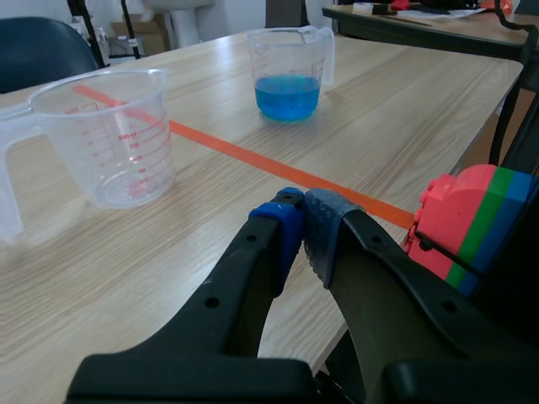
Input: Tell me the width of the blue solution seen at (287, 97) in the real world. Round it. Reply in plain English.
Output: The blue solution seen at (287, 97) measures 7 centimetres across.
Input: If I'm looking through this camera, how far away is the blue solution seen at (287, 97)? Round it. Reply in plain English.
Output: The distance between the lens and the blue solution seen at (287, 97) is 37 centimetres.
